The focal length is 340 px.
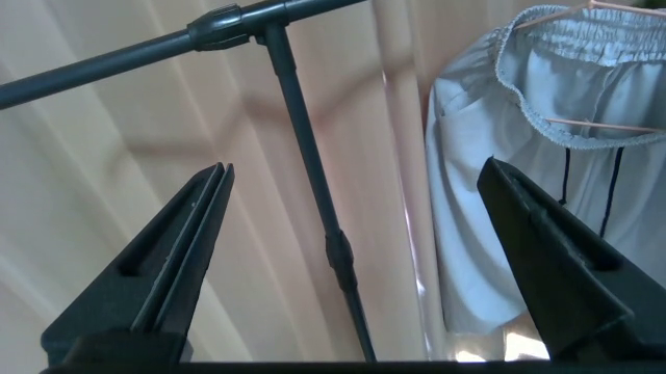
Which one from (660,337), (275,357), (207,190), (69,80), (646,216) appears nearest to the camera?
(660,337)

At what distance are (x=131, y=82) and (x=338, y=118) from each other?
0.301 metres

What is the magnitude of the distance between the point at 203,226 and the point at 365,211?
21.46 inches

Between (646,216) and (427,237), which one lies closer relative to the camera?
(646,216)

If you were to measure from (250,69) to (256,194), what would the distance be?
0.213 meters

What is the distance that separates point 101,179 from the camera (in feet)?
1.647

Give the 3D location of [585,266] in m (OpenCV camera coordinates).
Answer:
(0.079, 0.024, 0.103)

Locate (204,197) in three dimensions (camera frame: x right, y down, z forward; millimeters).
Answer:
(-46, 4, 124)

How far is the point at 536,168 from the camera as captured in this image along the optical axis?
0.476 m

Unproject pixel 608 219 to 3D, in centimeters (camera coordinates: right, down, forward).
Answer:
(35.0, 4.1, 41.9)

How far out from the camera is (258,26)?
29.6 cm

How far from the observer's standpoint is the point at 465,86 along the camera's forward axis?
51.0 cm

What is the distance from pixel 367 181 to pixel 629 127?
363 millimetres

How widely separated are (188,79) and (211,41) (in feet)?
0.725

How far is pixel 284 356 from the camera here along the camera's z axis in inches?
31.24

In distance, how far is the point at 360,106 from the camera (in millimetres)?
542

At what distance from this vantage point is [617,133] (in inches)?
15.66

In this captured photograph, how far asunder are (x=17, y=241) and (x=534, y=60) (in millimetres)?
761

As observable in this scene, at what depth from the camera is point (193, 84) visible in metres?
0.493

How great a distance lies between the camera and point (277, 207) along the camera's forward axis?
58.1cm

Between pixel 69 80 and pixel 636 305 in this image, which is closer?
pixel 636 305

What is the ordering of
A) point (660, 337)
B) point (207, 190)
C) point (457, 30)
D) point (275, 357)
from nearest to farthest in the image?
point (660, 337), point (207, 190), point (457, 30), point (275, 357)

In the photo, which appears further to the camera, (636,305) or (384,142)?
(384,142)
